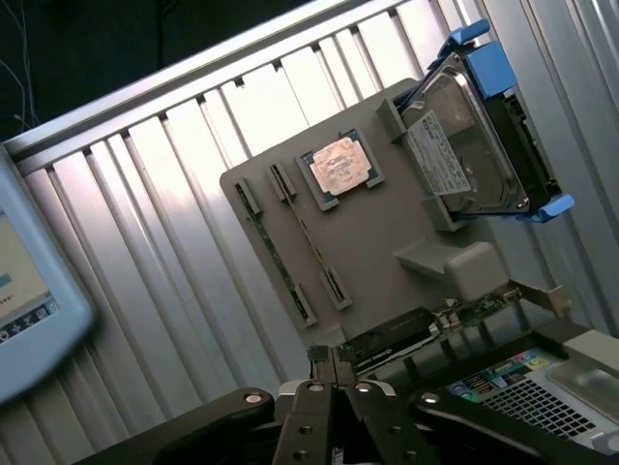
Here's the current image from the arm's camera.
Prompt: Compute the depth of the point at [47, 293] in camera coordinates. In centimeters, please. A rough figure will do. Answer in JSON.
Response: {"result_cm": 33}

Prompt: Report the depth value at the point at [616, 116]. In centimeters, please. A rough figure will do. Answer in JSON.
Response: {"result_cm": 37}

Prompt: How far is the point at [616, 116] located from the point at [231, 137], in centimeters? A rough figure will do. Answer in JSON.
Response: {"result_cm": 37}

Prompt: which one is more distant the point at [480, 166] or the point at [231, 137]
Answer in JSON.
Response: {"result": "point at [231, 137]"}

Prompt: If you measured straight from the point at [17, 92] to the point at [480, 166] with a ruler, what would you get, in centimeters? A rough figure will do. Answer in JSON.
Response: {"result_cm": 140}

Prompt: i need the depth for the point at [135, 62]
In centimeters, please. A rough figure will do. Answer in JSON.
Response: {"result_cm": 112}

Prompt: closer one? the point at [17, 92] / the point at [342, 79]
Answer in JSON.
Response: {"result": "point at [342, 79]"}

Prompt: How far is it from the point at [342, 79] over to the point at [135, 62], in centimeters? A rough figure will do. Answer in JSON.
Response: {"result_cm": 100}

